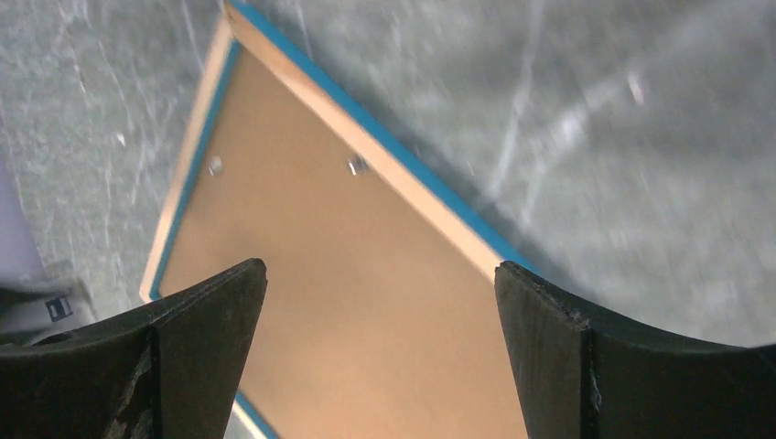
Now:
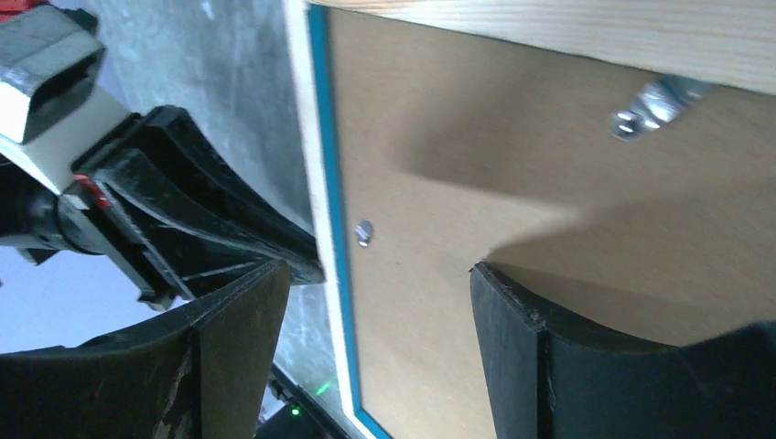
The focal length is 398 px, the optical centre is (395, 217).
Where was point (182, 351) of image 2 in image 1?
on the gripper
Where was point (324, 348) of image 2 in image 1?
hidden
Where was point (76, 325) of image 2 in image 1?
out of view
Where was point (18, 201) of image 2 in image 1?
out of view
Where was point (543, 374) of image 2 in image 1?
on the gripper
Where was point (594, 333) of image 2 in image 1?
on the gripper
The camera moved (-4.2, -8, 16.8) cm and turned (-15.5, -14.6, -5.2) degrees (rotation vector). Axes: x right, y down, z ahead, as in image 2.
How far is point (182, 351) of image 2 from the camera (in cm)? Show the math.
In image 1: it moves with the camera, so can't triangulate
Depth ≈ 7.4 cm
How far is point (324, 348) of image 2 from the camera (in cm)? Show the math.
In image 1: hidden, so can't triangulate
Depth ≈ 37.0 cm
